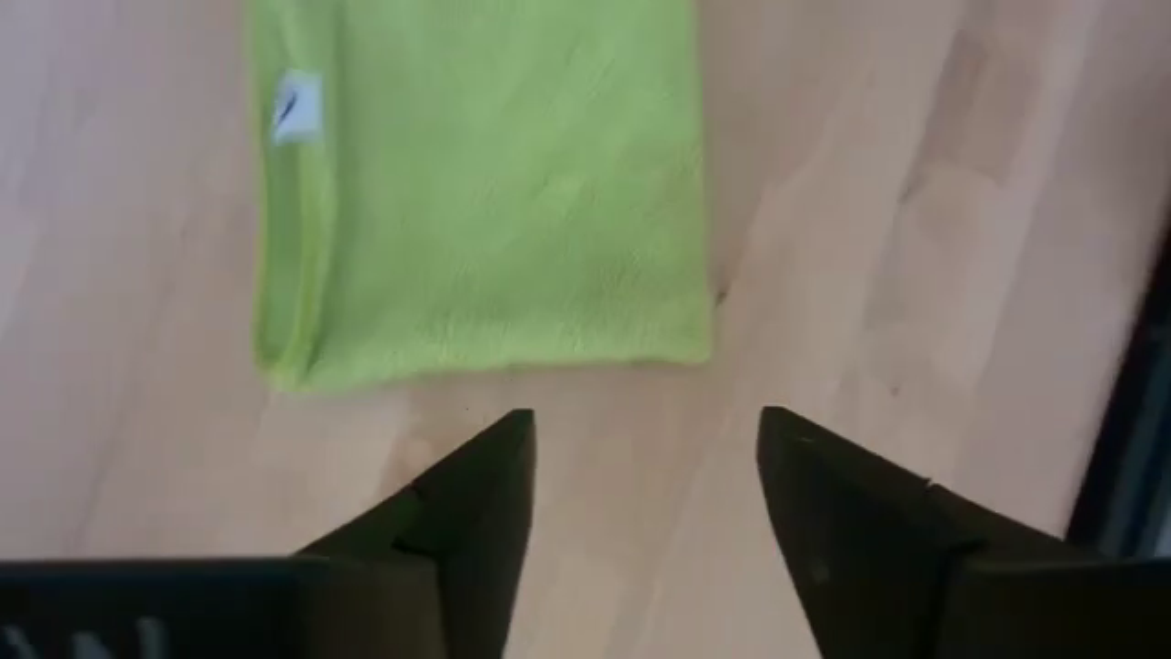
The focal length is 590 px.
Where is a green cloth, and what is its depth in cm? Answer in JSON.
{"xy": [485, 231], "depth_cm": 20.2}
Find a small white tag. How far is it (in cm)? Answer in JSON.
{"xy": [302, 118], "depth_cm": 19.6}
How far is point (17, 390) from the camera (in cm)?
20.6
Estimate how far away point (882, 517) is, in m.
0.067
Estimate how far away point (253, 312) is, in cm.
20.4
